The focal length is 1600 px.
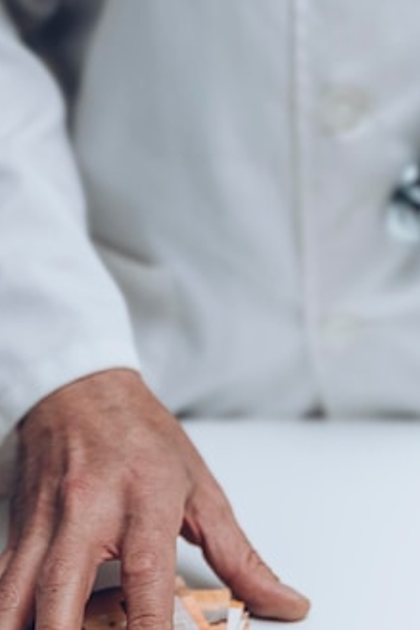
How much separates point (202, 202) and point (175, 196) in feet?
0.07

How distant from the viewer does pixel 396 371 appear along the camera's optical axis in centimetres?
128

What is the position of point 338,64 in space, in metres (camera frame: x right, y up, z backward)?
(0.10, 0.19, -1.19)

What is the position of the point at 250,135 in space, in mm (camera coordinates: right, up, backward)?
(31, 136, -1211)

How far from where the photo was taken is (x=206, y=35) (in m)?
1.18

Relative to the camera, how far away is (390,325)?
1259mm

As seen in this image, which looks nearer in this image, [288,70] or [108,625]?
[108,625]

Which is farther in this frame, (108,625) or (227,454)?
(227,454)

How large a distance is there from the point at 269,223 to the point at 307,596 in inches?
12.7

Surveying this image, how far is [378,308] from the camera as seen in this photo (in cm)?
126

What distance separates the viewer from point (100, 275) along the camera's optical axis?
1.17 metres

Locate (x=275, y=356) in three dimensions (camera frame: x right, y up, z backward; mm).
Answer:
(52, -33, -1274)

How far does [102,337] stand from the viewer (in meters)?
1.13

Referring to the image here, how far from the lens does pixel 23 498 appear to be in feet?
3.52

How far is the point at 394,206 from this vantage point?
4.00 feet

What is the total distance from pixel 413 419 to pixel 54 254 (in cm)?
35

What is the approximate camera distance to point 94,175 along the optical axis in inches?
49.7

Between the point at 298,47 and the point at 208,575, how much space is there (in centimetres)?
39

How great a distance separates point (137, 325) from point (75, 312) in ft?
0.53

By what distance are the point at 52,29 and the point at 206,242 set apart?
0.24 meters
